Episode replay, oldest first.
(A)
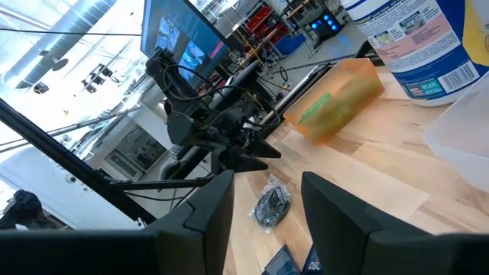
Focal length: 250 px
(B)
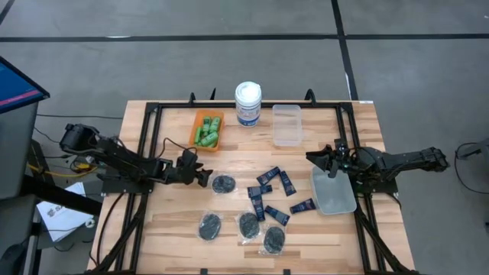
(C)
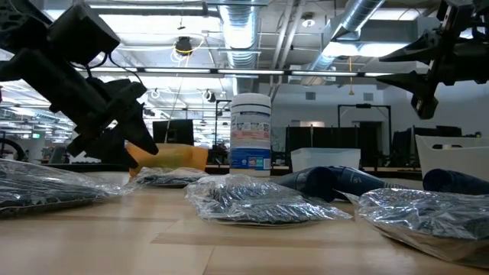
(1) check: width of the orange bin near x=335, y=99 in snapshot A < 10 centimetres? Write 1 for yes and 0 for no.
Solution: 0
